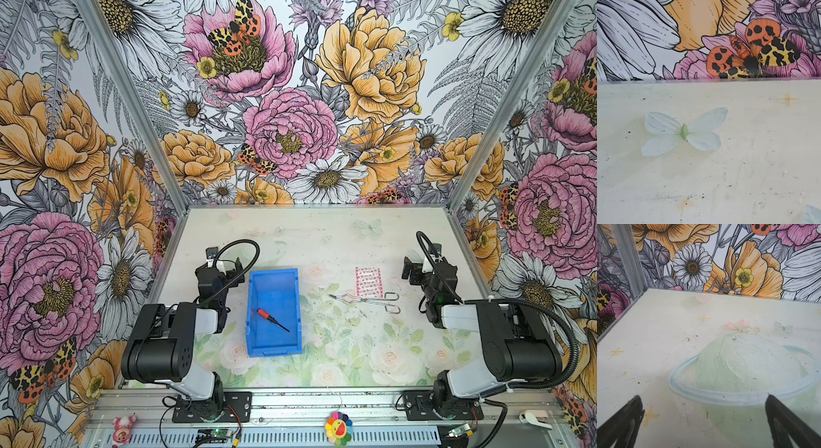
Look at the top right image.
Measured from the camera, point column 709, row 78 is 0.46 m away.
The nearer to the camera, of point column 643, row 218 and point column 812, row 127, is point column 643, row 218.
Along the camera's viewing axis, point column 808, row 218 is 0.20 m out.
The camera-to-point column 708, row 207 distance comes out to 0.24 m.
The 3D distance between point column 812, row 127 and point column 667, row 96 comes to 0.21 m.
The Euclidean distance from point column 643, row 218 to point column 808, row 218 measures 0.15 m.
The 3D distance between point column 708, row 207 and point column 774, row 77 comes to 0.27 m.
